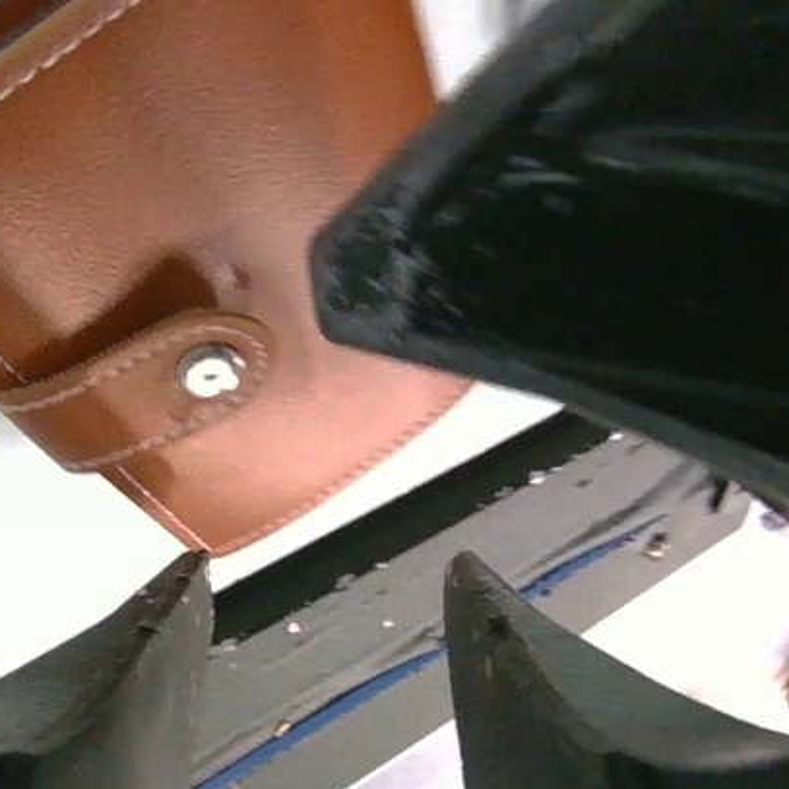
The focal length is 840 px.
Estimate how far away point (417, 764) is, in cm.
33.2
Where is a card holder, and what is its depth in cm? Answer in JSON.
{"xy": [80, 208], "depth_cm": 10.5}
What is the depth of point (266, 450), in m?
0.153
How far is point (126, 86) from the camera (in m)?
0.099
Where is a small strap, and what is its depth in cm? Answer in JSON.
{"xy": [115, 406], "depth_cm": 12.5}
